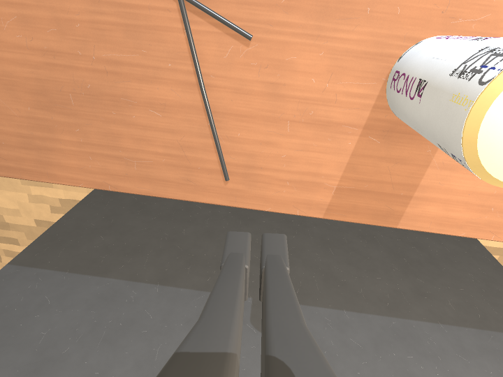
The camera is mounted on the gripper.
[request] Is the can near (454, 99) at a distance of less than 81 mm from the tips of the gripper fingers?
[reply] Nope.
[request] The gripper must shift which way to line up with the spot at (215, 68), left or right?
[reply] left
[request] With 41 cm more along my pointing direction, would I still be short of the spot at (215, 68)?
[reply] Nope.
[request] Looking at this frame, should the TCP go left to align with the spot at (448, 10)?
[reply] Nope.
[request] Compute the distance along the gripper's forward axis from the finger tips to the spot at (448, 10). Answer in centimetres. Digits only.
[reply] 16.3
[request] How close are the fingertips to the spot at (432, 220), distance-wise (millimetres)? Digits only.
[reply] 249
